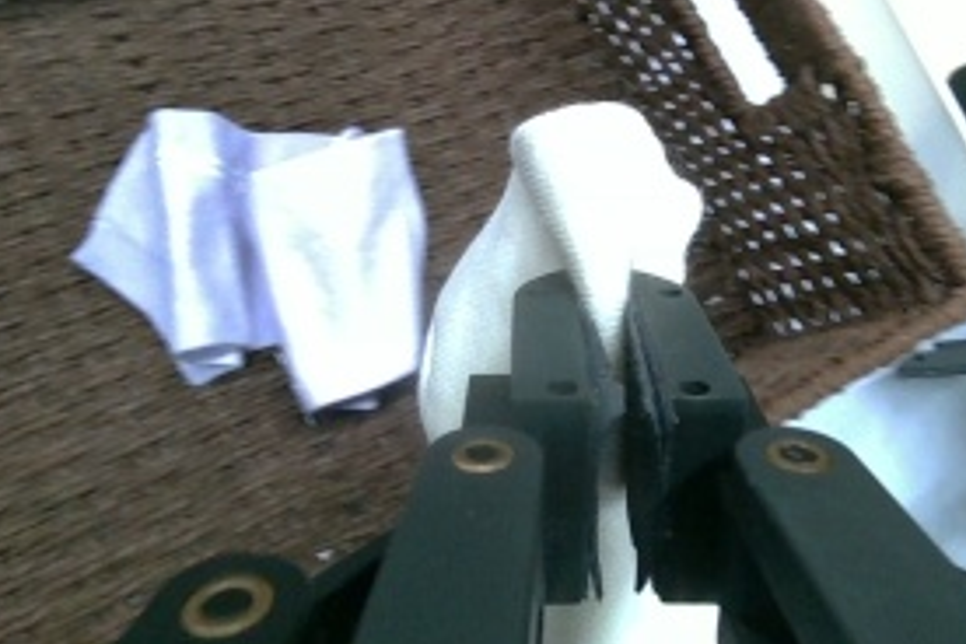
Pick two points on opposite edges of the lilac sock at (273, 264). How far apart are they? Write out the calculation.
Actual size: about 11.7 cm
Edge pixels: (79, 245), (417, 279)
Size in pixels = sqrt((417 - 79)^2 + (279 - 245)^2) = 340 px
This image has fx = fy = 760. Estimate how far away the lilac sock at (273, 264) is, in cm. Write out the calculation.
Depth = focal length * actual size / size in pixels = 760 * 11.7 / 340 = 26.2 cm
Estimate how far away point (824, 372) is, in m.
0.210
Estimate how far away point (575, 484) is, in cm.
8.2
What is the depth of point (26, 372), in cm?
25.2
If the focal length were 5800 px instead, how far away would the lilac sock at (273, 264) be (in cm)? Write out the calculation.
Depth = focal length * actual size / size in pixels = 5800 * 11.7 / 340 = 199.6 cm
